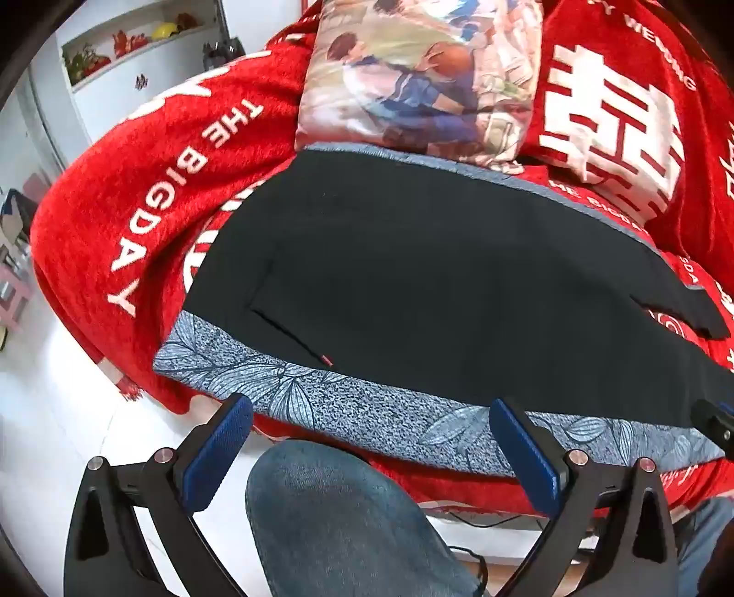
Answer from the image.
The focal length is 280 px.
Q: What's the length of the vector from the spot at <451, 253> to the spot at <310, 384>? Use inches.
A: About 6.2 in
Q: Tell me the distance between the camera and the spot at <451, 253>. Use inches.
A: About 9.3 in
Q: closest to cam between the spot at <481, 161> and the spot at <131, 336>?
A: The spot at <131, 336>
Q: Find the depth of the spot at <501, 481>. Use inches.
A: About 7.5 in
